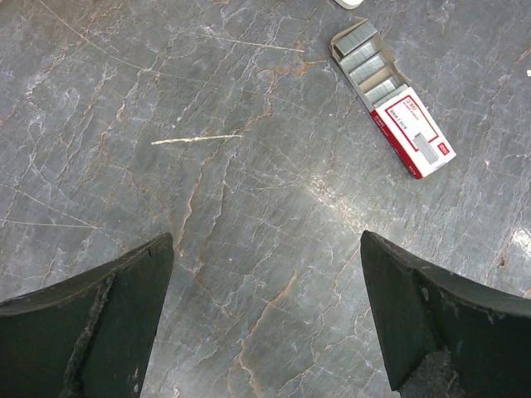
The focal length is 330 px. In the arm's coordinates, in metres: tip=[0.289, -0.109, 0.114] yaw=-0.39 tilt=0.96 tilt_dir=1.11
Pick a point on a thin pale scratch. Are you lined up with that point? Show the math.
Thin pale scratch: at (214, 137)
Where the gripper would land if lowered vertically: (252, 237)
Offset right in the picture ≈ -0.031 m
Offset up in the picture ≈ 0.078 m
Picture right, in the arm's axes = (cos(yaw), sin(yaw)) = (cos(-0.39), sin(-0.39)) = (0.925, -0.380)
Picture up, in the arm's axes = (-sin(yaw), cos(yaw)) = (0.380, 0.925)
Move = offset right × picture right + offset up × picture up = -0.031 × (0.925, -0.380) + 0.078 × (0.380, 0.925) = (0.001, 0.084) m
Goal = tip + move = (0.289, -0.109) + (0.001, 0.084) = (0.290, -0.025) m
Length of the move = √(0.001² + 0.084²) = 0.084 m
Lined up (within 0.02 m)? 0.084 ≥ 0.02, so no
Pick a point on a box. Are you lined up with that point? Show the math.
Box: at (363, 57)
Where the gripper would land if lowered vertically: (252, 237)
Offset right in the picture ≈ 0.094 m
Offset up in the picture ≈ 0.151 m
Picture right, in the arm's axes = (cos(yaw), sin(yaw)) = (cos(-0.39), sin(-0.39)) = (0.925, -0.380)
Picture up, in the arm's axes = (-sin(yaw), cos(yaw)) = (0.380, 0.925)
Move = offset right × picture right + offset up × picture up = 0.094 × (0.925, -0.380) + 0.151 × (0.380, 0.925) = (0.144, 0.104) m
Goal = tip + move = (0.289, -0.109) + (0.144, 0.104) = (0.433, -0.005) m
Length of the move = √(0.144² + 0.104²) = 0.178 m
Lined up (within 0.02 m)? 0.178 ≥ 0.02, so no
